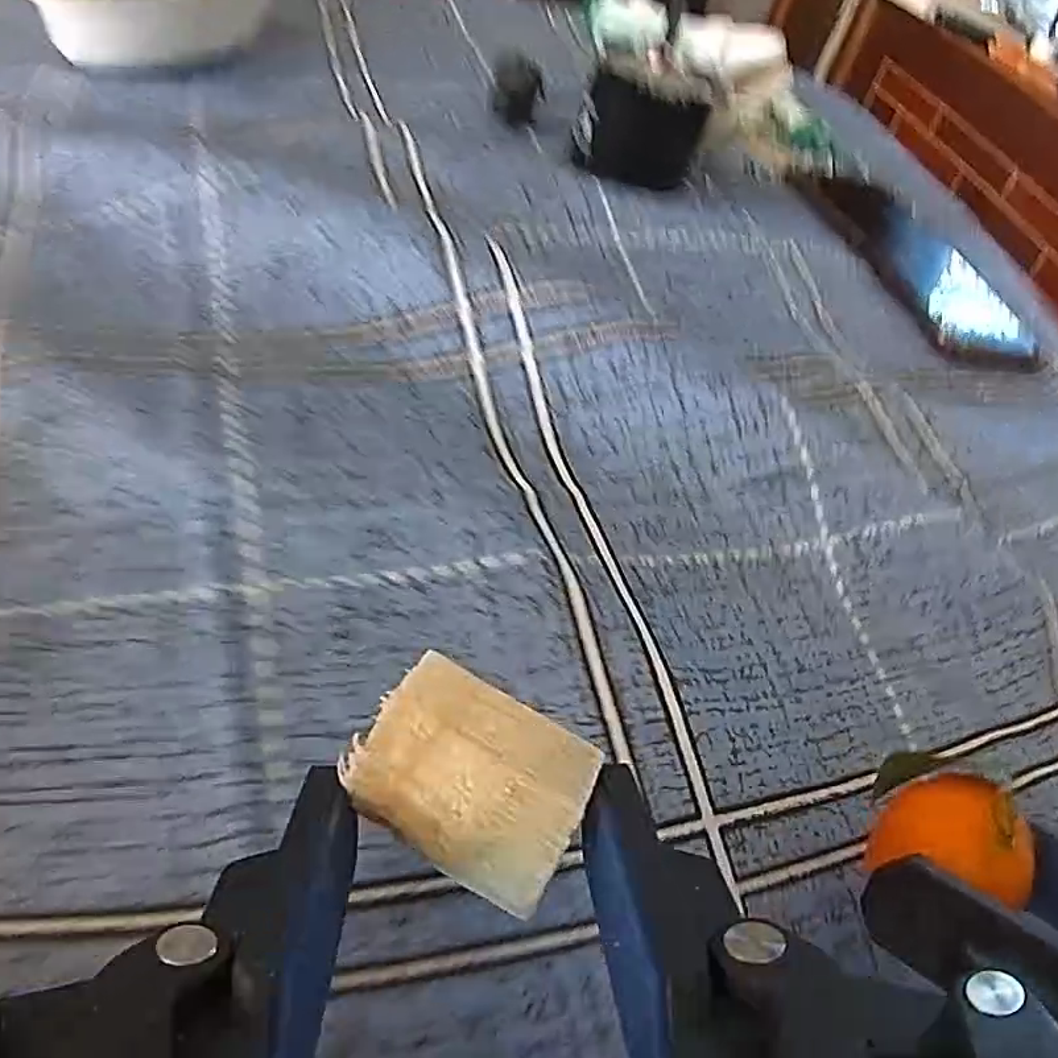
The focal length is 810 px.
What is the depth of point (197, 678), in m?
0.159
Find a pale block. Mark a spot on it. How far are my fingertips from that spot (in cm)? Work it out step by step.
Where the fingertips would meet: pixel (470, 787), depth ~ 13.1 cm
Pale block: pixel (474, 780), depth ~ 11.5 cm
Ahead = object depth - fingertip depth = 11.5 - 13.1 = -1.6 cm
Right of the fingertips ~ 0.1 cm
Down from the fingertips ~ -0.5 cm
Distance = sqrt(ahead**2 + right**2 + down**2) = sqrt((-1.6)**2 + 0.1**2 + (-0.5)**2) = 1.7 cm
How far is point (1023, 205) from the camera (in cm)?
78.5
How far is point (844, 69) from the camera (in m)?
1.102
